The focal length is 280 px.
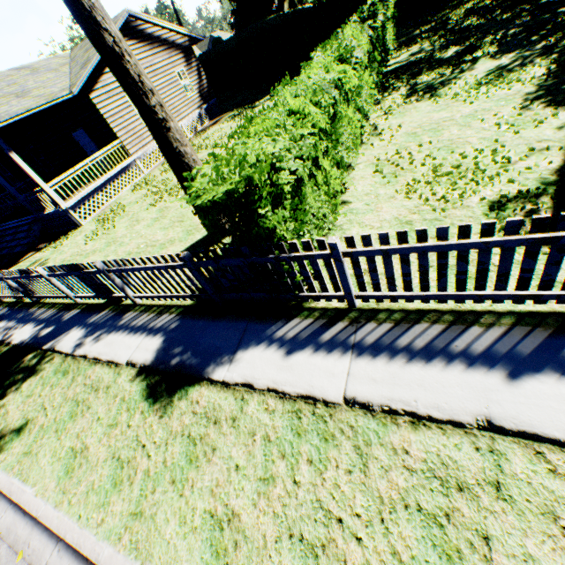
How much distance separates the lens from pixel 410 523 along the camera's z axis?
235 centimetres

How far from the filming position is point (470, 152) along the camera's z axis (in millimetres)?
6012

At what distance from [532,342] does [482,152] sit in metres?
4.65

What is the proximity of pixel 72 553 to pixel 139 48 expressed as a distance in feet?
72.0

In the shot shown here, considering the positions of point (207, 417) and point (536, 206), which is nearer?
point (207, 417)

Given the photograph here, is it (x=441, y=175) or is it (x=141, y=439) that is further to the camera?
(x=441, y=175)

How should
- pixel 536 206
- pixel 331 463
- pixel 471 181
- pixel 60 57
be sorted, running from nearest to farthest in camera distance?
pixel 331 463 < pixel 536 206 < pixel 471 181 < pixel 60 57

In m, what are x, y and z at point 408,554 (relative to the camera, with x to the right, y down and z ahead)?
(0.99, 2.14, 2.22)

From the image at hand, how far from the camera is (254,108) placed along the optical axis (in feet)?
61.6

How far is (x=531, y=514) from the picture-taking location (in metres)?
2.14

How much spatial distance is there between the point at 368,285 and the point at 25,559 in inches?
222

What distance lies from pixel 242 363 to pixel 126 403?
199 centimetres

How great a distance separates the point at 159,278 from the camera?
18.1 feet

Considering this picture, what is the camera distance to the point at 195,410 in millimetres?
3873

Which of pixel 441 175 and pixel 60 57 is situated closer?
pixel 441 175

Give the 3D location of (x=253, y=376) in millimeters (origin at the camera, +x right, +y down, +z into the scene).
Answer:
(-398, 1305, 3920)

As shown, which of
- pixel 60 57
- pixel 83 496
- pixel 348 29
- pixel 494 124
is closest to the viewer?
pixel 83 496

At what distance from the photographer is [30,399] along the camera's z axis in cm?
538

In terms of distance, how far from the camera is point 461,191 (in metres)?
5.23

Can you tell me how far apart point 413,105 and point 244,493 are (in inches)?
430

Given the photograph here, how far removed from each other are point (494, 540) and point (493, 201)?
15.2ft

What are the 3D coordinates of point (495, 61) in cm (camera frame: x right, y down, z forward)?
(686, -711, 909)

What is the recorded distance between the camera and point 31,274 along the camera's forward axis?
745 centimetres
